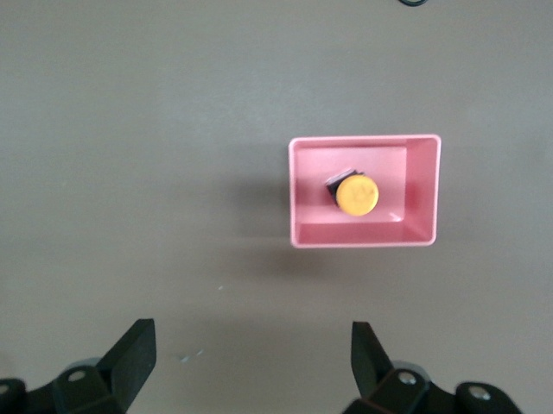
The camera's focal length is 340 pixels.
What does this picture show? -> It shows a rectangular pink container on a plain grey surface, with a round yellow item and a small dark item inside it, and black gripper parts at the bottom edge.
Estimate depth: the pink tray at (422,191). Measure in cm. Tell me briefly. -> 35.3 centimetres from the camera.
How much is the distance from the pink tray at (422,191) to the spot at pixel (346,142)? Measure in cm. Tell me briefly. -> Around 9.6 centimetres, point to point.
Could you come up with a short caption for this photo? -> A pink tray holding a round yellow object, seen from above between two dark gripper fingers.
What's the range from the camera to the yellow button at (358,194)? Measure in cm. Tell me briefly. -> Depth: 31.5 centimetres.
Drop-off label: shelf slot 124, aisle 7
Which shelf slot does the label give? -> The label gives shelf slot 124.
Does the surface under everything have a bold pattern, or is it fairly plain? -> It is fairly plain and grey, with soft shadows and a few tiny pale specks.
